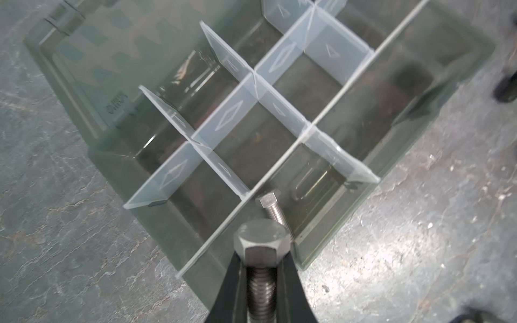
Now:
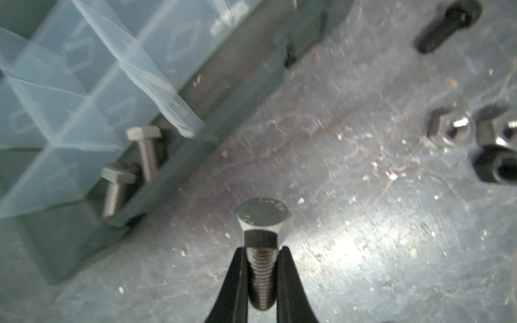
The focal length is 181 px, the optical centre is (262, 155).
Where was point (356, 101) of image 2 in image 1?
[458, 140]
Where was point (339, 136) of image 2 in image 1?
[451, 168]
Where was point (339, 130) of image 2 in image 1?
[450, 163]
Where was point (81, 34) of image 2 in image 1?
[241, 100]
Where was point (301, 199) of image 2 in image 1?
[430, 224]
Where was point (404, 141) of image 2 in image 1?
[503, 168]
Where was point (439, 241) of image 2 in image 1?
out of view
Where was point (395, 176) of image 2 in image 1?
[503, 196]
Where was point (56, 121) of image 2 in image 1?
[229, 177]
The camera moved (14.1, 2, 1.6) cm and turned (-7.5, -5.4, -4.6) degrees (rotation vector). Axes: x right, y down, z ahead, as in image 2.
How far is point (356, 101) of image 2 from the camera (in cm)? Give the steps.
Match in image 1: (458, 140)
Lens distortion: small
With the camera's turn undone = (458, 140) rotated by (7.5, 5.4, 4.6) degrees = (505, 131)
Disparity in x = 505 - 356 = 149 px
Pixels from centre = 505 - 262 = 243 px
Depth = (focal length * move right - pixels from centre * move ahead) / disparity = (181 * 14.1 - 243 * 1.6) / 149 = (2552.1 - 388.8) / 149 = 2163.3 / 149 = 14.5 cm
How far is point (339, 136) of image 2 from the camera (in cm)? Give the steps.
Match in image 1: (451, 168)
Lens distortion: small
With the camera's turn undone = (451, 168) rotated by (7.5, 5.4, 4.6) degrees = (488, 162)
Disparity in x = 488 - 339 = 149 px
Pixels from centre = 488 - 262 = 226 px
Depth = (focal length * move right - pixels from centre * move ahead) / disparity = (181 * 14.1 - 226 * 1.6) / 149 = (2552.1 - 361.6) / 149 = 2190.5 / 149 = 14.7 cm
